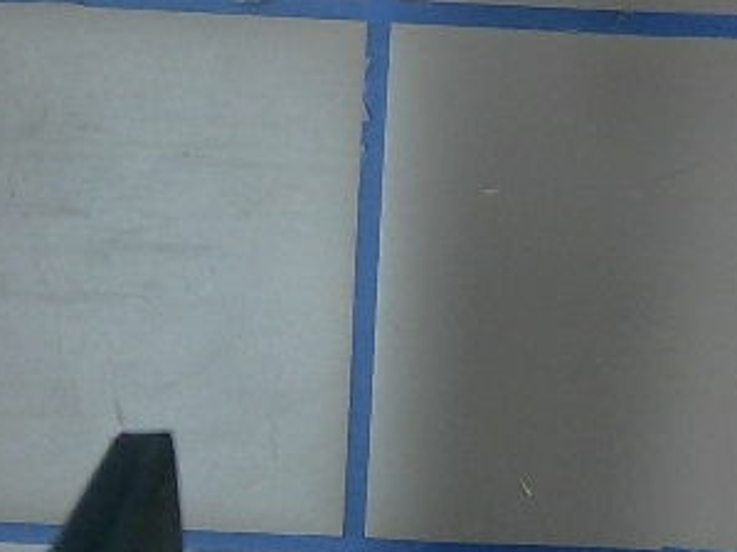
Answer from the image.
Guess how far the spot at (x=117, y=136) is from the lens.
0.474 m
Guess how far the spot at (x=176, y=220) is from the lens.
0.480 m
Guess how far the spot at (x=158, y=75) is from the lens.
0.468 m
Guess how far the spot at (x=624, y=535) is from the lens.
0.499 m
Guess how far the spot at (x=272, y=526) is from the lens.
0.506 m
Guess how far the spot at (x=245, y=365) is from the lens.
0.492 m
